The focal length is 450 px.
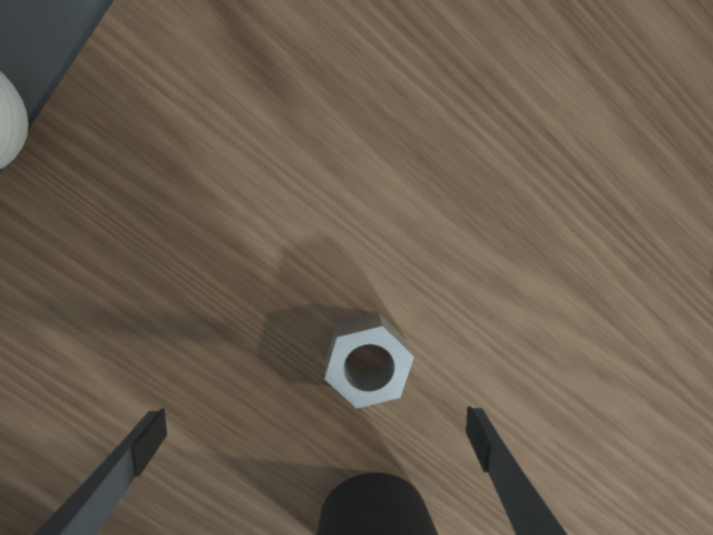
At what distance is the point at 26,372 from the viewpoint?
0.190 meters

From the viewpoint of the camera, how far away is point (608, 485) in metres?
0.217

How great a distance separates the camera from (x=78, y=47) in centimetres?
16.5

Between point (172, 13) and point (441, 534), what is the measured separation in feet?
0.837

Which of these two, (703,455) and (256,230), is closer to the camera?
(256,230)

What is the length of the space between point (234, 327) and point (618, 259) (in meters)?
0.167

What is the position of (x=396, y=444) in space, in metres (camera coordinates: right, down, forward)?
(0.018, 0.082, 0.206)

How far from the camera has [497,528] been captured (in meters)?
0.220

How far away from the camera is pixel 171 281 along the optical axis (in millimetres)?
184

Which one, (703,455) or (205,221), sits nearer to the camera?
(205,221)

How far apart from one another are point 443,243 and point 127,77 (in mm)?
138

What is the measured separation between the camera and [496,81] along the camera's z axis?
0.566 ft

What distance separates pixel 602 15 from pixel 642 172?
0.063 meters

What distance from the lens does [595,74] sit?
173mm

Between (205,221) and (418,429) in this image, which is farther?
(418,429)

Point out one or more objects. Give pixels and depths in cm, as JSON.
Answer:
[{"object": "nut", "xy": [378, 379], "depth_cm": 18.9}]

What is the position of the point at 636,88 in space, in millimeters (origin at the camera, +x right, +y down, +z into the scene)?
(110, -70, 175)

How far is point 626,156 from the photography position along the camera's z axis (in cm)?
18.1
